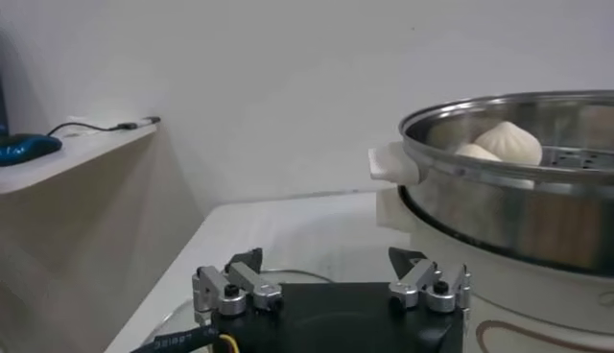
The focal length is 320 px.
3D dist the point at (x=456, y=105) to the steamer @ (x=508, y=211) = 24.2 centimetres
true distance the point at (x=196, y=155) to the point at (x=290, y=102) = 24.8 centimetres
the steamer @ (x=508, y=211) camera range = 22.0 centimetres
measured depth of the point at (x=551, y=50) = 57.8 centimetres
